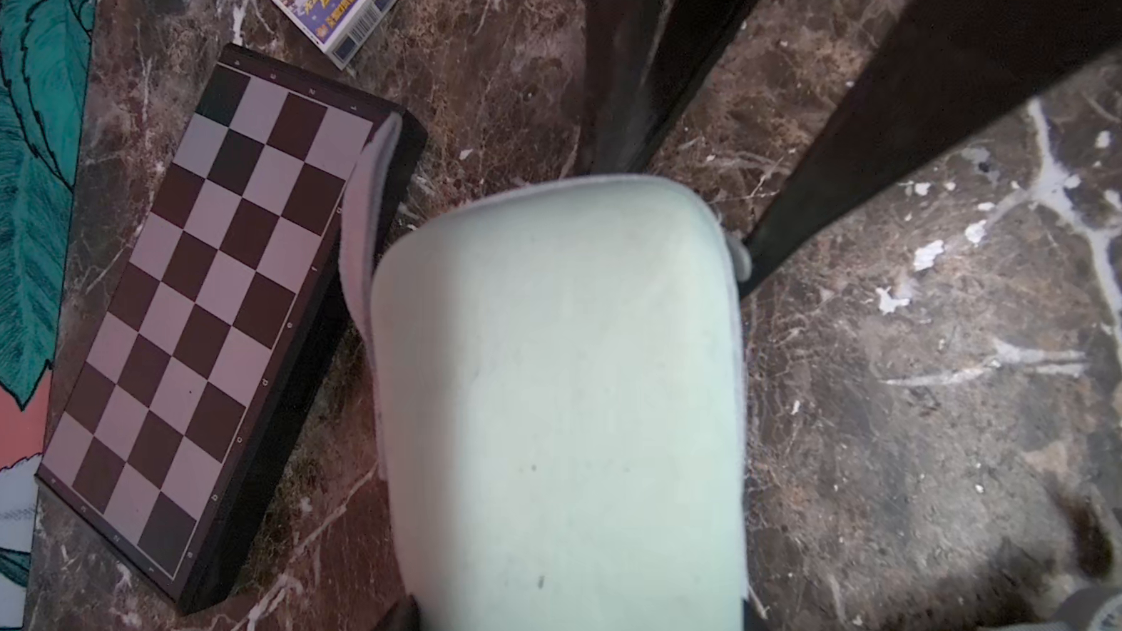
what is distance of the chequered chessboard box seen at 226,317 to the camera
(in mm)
274 millimetres
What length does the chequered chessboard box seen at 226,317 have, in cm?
28.0 centimetres
